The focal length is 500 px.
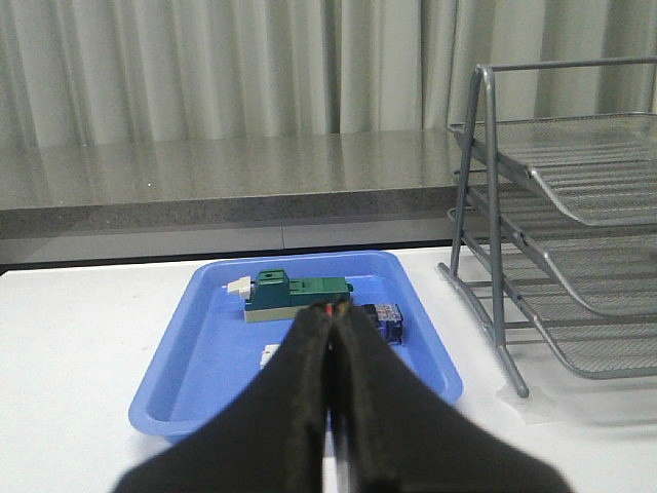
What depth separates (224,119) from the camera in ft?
4.098

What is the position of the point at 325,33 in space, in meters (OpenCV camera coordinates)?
(-0.008, -0.449, 1.194)

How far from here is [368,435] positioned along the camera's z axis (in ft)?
0.220

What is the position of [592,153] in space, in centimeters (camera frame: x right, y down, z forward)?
(30.4, -8.1, 58.6)

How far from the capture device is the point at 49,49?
1234 mm

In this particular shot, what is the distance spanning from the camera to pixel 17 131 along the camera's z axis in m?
1.307

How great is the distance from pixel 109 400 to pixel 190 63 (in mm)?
961

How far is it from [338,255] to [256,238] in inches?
6.12

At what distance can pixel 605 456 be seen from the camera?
36.5 cm

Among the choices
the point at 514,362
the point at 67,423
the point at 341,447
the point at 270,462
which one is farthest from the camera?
the point at 514,362

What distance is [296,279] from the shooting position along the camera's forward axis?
1.953ft

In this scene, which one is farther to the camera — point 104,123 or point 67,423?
point 104,123

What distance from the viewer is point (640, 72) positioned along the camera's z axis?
1.244 meters

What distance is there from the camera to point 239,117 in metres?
1.277

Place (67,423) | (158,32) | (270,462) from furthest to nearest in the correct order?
(158,32)
(67,423)
(270,462)

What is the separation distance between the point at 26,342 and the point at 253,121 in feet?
2.705

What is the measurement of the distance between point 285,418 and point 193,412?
1.297 feet

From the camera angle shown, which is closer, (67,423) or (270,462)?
(270,462)

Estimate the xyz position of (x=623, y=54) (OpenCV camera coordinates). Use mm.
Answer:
(719, -413, 1241)

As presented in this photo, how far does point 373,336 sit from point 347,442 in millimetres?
21

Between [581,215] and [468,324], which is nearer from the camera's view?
[581,215]

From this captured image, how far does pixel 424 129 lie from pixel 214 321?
84.7 centimetres

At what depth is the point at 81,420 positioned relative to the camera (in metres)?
0.432
